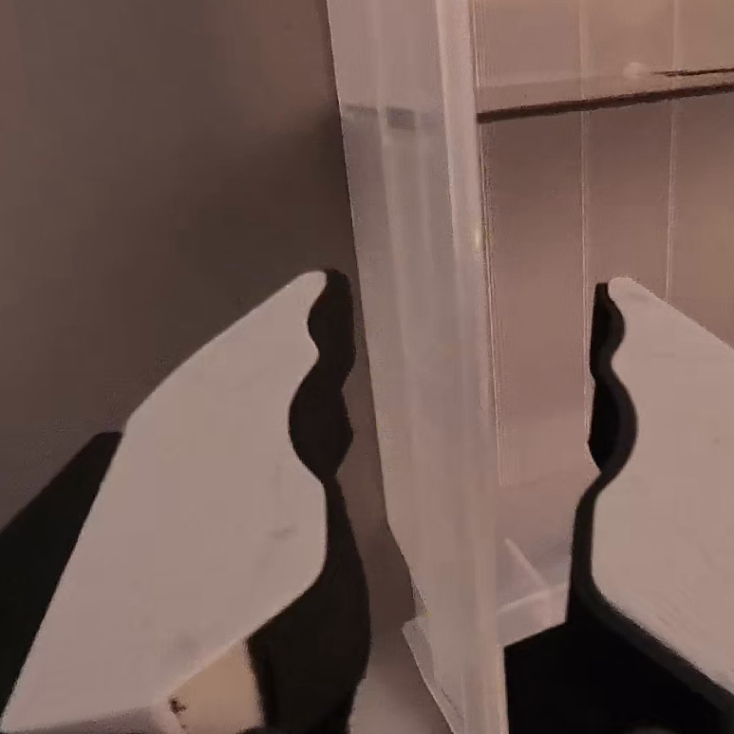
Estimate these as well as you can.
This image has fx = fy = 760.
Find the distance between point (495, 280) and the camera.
23.4 centimetres

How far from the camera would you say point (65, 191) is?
19.3 centimetres

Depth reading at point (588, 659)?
7.2 centimetres

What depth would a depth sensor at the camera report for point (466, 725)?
18.1 centimetres

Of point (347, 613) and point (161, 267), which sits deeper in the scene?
Point (161, 267)

